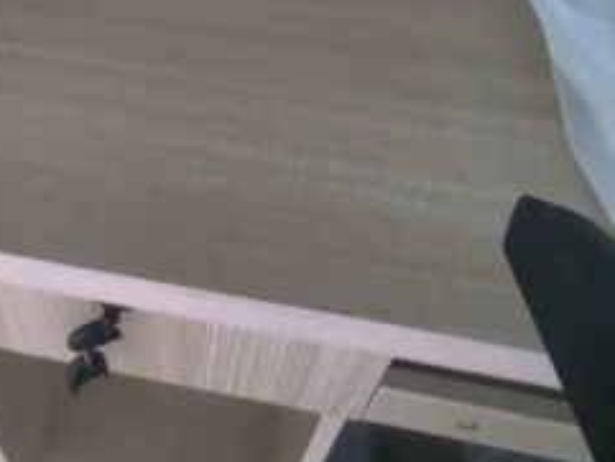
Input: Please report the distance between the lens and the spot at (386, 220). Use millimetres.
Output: 428
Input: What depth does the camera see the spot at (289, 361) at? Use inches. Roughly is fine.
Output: 19
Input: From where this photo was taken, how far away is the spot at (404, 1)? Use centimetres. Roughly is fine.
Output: 52
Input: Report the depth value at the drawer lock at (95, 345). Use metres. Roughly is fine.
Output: 0.43
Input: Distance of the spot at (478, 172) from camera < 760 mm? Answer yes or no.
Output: yes
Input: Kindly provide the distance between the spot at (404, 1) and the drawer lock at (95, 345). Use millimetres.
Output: 270
